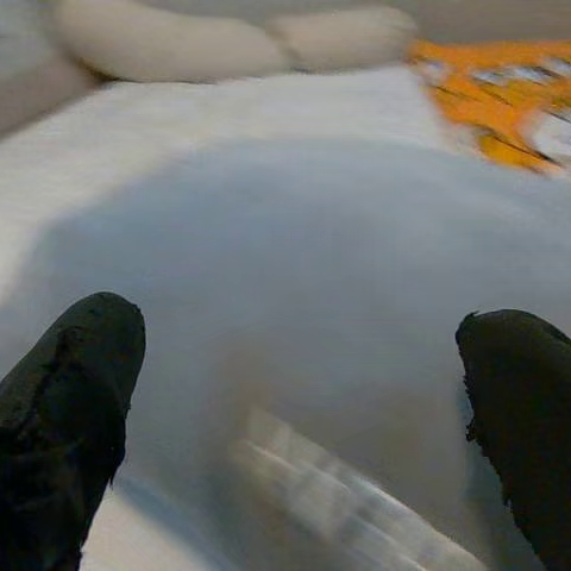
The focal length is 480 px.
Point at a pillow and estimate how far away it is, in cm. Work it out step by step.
Location: (171, 44)
Endpoints: (60, 30), (286, 62)
Size in pixels = √((286 - 60)² + (62 - 30)²) = 228 px
True size ≈ 46.8 cm
Depth = focal length · true size / size in pixels = 480 · 46.8 / 228 = 98.5 cm
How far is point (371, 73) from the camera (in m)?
0.889
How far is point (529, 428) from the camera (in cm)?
7.8
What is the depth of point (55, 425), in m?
0.064
